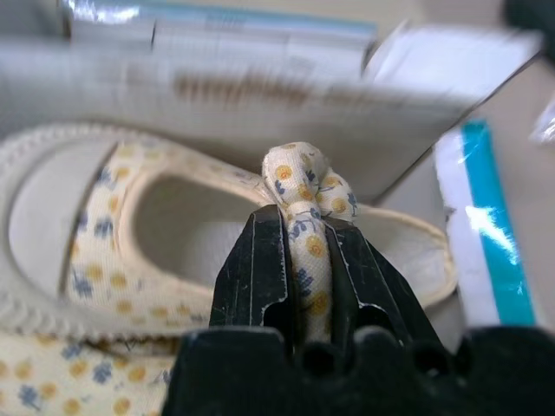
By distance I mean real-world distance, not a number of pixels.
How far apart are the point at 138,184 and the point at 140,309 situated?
0.038 meters

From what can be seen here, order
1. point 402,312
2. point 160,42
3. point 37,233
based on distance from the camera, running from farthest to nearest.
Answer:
point 160,42, point 37,233, point 402,312

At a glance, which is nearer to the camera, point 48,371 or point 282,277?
point 282,277

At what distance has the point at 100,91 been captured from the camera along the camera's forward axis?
10.6 cm

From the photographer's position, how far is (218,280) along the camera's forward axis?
0.070 m

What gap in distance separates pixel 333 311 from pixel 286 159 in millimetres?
49

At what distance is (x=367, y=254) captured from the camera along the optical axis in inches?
2.94

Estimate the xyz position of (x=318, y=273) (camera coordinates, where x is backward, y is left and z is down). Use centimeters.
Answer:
(-7.6, -1.0, 1.5)

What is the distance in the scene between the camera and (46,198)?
98 mm

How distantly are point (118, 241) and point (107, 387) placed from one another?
4.4cm

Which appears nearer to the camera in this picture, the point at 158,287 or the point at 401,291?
the point at 401,291

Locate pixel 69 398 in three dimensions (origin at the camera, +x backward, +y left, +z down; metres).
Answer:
(-0.099, 0.060, 0.056)

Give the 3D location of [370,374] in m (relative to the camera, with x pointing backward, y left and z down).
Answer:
(-0.052, -0.015, 0.026)

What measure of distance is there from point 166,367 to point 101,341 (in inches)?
0.88

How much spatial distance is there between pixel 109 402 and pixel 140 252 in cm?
4.5

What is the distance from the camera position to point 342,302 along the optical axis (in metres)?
0.070

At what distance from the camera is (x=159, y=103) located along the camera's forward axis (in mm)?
111

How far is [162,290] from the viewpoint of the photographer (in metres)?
0.100

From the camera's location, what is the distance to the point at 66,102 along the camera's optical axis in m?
0.108

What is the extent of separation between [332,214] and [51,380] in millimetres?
97

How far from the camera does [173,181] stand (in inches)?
4.27

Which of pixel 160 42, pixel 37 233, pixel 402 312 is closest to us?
pixel 402 312
